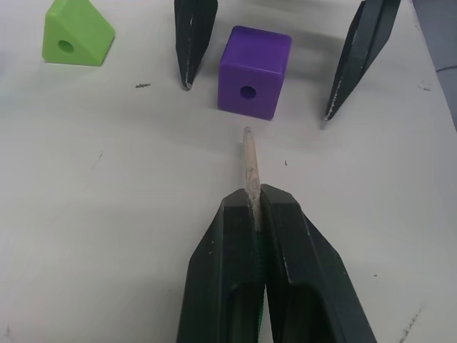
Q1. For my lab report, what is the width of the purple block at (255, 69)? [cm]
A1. 2.7

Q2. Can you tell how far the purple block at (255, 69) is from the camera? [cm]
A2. 11.3

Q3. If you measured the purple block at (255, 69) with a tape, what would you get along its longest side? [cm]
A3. 3.8

